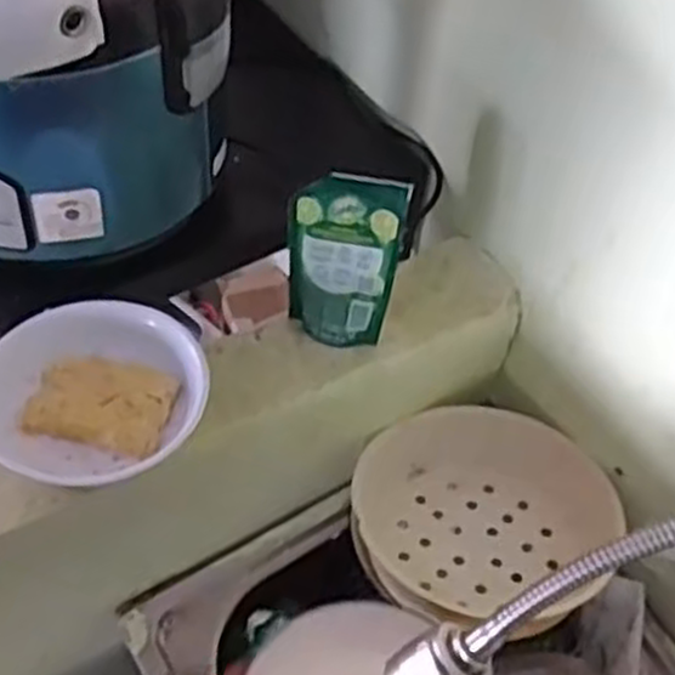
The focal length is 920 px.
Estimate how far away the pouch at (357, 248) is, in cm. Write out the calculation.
Opposite edges: (347, 173), (347, 347)
Actual span ≈ 13.3 cm
Span in the image = 347 - 173 = 174 px
Depth = focal length * actual span / span in the image = 920 * 13.3 / 174 = 70.3 cm
